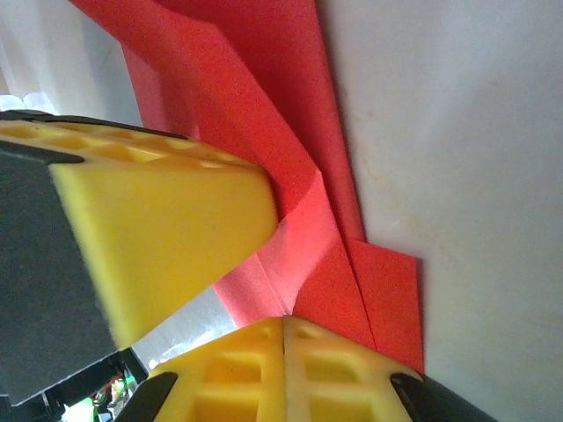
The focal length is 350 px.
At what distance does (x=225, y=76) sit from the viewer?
7.9 cm

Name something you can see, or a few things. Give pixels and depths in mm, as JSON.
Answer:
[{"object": "paper", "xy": [299, 167], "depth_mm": 69}]

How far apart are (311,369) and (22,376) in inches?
2.29

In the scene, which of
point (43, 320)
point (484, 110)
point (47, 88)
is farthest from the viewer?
point (47, 88)

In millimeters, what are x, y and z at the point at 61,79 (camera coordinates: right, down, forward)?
(-139, -84, 217)

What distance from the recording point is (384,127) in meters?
0.055

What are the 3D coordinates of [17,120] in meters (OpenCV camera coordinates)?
(-0.075, -0.026, 0.098)

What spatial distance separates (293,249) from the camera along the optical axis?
0.080 meters

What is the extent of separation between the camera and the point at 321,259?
0.241 ft

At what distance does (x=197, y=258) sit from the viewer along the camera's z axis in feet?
0.220

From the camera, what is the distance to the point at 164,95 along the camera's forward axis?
0.353ft

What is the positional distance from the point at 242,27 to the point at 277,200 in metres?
0.037

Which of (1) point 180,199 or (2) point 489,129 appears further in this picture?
(1) point 180,199

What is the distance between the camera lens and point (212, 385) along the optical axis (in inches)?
2.36

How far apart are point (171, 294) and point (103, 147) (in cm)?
3.6

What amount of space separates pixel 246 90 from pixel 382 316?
54 millimetres

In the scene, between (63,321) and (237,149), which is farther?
(237,149)

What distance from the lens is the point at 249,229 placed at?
0.239ft
